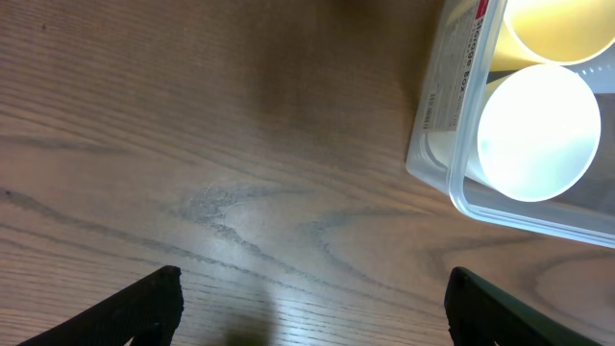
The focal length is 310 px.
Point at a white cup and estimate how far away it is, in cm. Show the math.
Location: (534, 142)
Endpoints: (519, 200), (555, 65)
Size in the image = sqrt((555 - 519)**2 + (200 - 65)**2) = 140 px
Physical size ~ 7.7 cm
Depth = focal length * physical size / size in the image = 310 * 7.7 / 140 = 17.1 cm
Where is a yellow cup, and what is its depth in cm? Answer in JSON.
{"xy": [555, 32], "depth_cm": 19.2}
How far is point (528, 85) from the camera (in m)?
0.17
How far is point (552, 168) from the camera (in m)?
0.18
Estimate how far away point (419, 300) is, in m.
0.28
